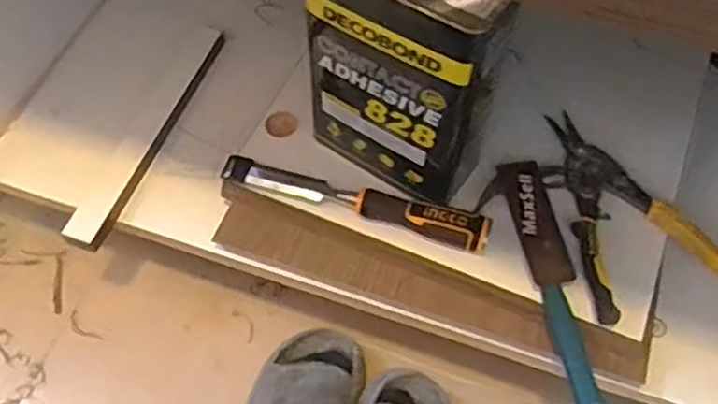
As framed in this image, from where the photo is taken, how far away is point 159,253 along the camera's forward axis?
2.953ft

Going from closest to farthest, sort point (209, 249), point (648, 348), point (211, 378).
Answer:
1. point (648, 348)
2. point (209, 249)
3. point (211, 378)

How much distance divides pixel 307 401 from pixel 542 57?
0.533 meters

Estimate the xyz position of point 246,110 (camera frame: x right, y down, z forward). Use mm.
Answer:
(-135, -109, 861)

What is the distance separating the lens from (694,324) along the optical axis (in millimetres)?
767

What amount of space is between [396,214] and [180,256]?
0.331 metres

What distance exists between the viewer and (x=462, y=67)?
1.855 ft

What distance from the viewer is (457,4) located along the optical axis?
1.808ft

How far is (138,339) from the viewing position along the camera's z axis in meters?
0.855

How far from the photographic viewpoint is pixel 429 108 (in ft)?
2.008

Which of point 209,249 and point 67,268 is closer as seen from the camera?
point 209,249

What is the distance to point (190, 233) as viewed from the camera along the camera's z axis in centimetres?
77.5

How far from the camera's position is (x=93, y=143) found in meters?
0.809

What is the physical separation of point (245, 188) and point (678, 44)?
0.544 m

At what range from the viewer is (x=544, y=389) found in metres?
0.820

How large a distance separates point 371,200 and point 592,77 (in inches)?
15.38

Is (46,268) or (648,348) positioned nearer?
(648,348)

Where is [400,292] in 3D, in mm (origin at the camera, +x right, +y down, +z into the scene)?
(42, 90, 720)

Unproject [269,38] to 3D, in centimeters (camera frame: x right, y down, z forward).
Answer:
(-11.2, -20.5, 90.4)

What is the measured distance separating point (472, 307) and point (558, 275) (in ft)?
0.289

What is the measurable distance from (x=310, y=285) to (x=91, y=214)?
0.239 metres

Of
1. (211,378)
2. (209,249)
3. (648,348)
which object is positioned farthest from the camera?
(211,378)
